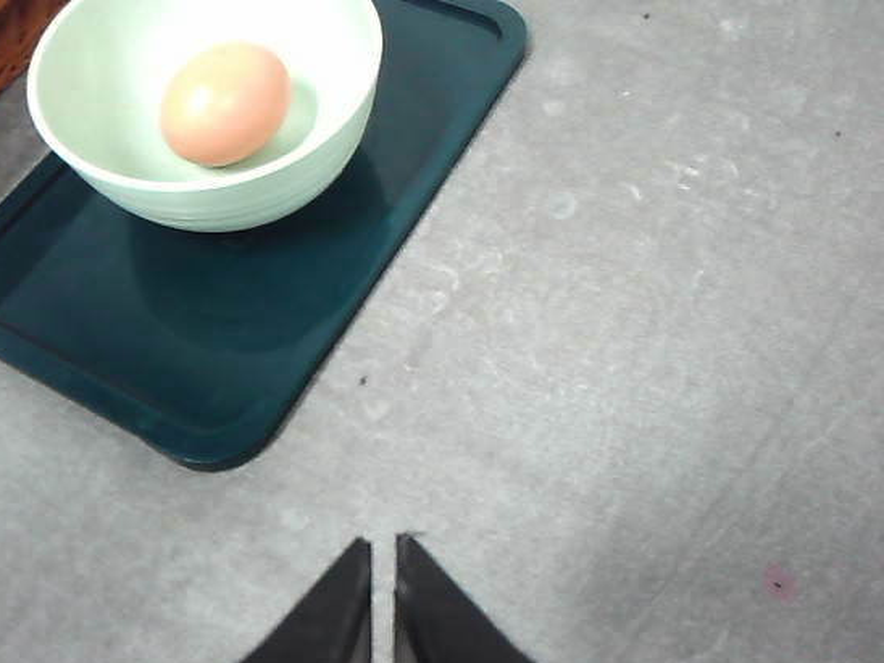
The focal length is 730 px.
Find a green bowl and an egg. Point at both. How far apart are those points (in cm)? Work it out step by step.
Green bowl: at (107, 55), depth ≈ 29.7 cm
Egg: at (226, 100), depth ≈ 28.9 cm
Gap in the image plane ≈ 5.4 cm
Depth gap = 29.7 - 28.9 = 0.8 cm
Total distance = √(gap in the image plane² + depth gap²) = √(5.4² + 0.8²) = 5.5 cm
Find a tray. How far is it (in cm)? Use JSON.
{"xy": [191, 337], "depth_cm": 28.8}
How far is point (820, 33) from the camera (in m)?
0.349
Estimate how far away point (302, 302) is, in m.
0.293
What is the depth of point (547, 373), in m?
0.278
